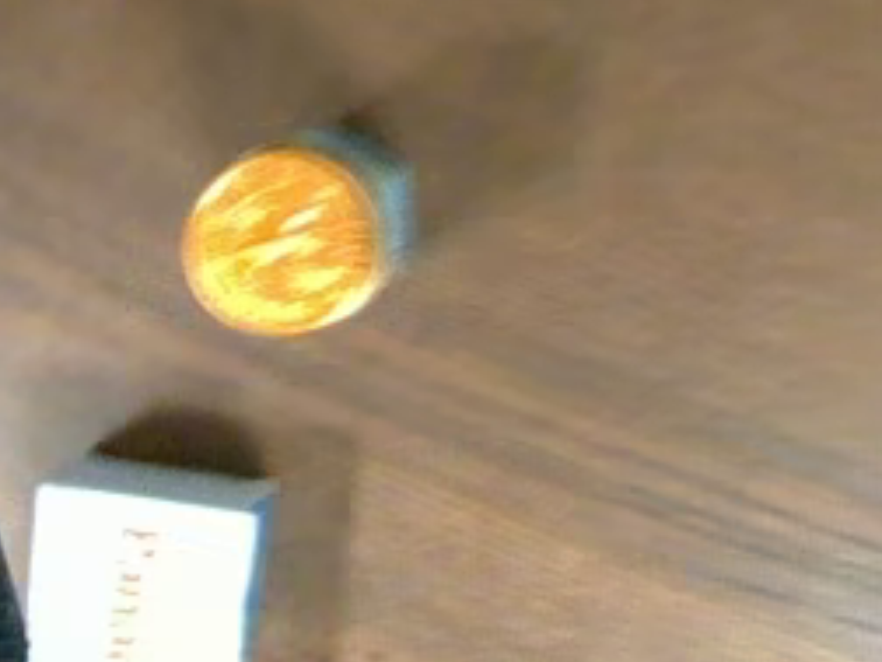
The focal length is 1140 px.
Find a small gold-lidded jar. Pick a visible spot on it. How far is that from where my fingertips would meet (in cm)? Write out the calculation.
Where the fingertips would meet: pixel (564, 581), depth: about 9.5 cm
Small gold-lidded jar: pixel (299, 225), depth: about 23.4 cm
Forward = object depth - fingertip depth = 23.4 - 9.5 = 13.9 cm
Right of the fingertips: about -5.6 cm
Down from the fingertips: about -2.4 cm
Straight-line distance = sqrt(forward^2 + right^2 + down^2) = sqrt(13.9^2 + (-5.6)^2 + (-2.4)^2) = 15.2 cm
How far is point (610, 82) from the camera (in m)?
0.286
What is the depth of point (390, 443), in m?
0.290
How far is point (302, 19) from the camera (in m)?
0.285
